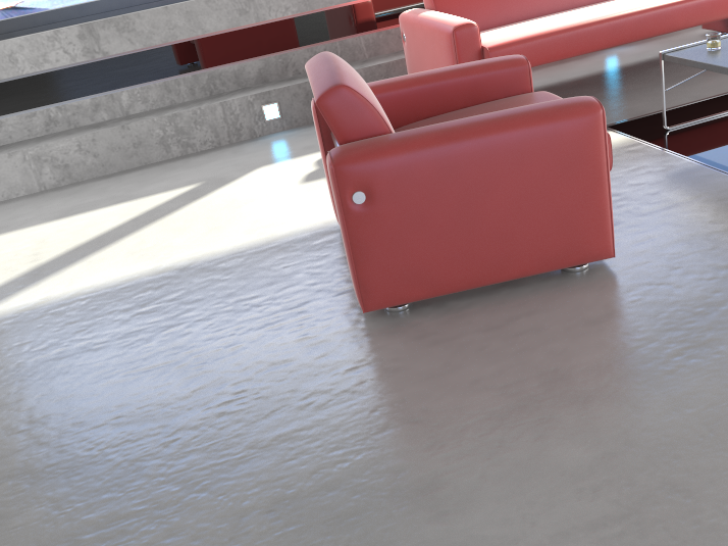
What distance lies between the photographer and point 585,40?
552cm

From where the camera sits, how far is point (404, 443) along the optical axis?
2.71 metres

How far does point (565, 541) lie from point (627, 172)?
8.82ft

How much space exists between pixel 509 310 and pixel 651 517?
4.14 ft

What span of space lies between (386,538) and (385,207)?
135cm

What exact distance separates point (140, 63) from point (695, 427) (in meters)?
5.07

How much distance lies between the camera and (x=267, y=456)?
2787mm

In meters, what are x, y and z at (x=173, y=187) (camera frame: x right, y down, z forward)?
(-1.19, -0.54, 5.76)

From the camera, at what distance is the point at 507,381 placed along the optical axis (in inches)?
115

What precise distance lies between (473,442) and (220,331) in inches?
55.1

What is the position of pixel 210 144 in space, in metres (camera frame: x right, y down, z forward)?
(-1.08, -0.91, 6.49)

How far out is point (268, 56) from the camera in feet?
22.0

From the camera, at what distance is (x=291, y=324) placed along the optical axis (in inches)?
142

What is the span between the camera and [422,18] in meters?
5.83

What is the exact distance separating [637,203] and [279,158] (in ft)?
8.52

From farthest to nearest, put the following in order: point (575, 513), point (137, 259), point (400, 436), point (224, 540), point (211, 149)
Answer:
point (211, 149) > point (137, 259) > point (400, 436) > point (224, 540) > point (575, 513)

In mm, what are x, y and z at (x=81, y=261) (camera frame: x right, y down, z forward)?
(-1471, -57, 4783)

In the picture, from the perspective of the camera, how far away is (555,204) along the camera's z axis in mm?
3382

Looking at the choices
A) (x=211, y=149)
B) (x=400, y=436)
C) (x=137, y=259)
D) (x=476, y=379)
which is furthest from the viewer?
(x=211, y=149)

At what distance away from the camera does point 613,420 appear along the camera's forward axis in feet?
8.54

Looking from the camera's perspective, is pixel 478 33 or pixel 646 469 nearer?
pixel 646 469

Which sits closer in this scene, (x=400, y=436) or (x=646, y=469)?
(x=646, y=469)

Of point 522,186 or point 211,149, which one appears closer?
point 522,186
